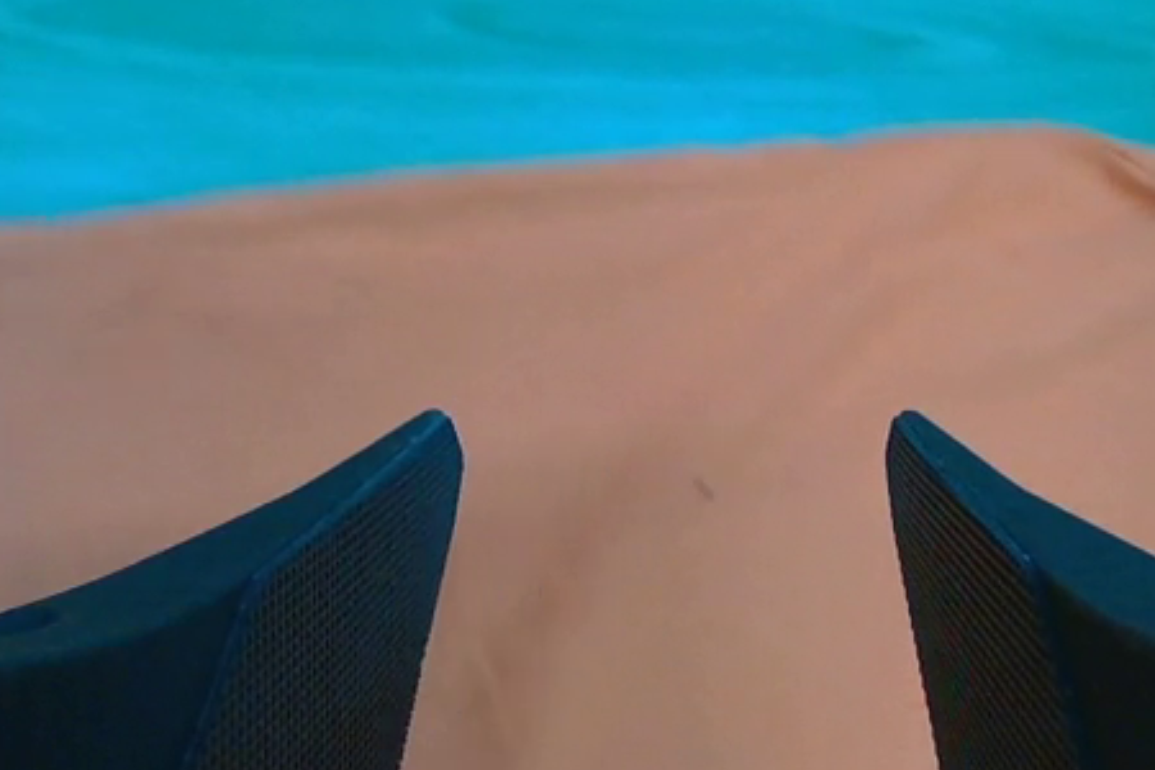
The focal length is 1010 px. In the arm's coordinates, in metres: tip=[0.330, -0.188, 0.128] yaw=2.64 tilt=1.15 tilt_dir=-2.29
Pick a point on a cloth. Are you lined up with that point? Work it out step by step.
Cloth: at (671, 347)
Where the gripper would land if it went straight down: (491, 478)
Gap right in the image ≈ 0.047 m
Gap up in the image ≈ 0.035 m
Image right, in the arm's axes = (cos(yaw), sin(yaw)) = (cos(2.64), sin(2.64)) = (-0.877, 0.481)
Image up, in the arm's axes = (-sin(yaw), cos(yaw)) = (-0.481, -0.877)
Move = gap right × image right + gap up × image up = 0.047 × (-0.877, 0.481) + 0.035 × (-0.481, -0.877) = (-0.058, -0.008) m
New position = tip + move = (0.330, -0.188) + (-0.058, -0.008) = (0.272, -0.196) m
Length of the move = √((-0.058)² + (-0.008)²) = 0.059 m
Lined up (within 0.02 m)? 0.059 ≥ 0.02, so no
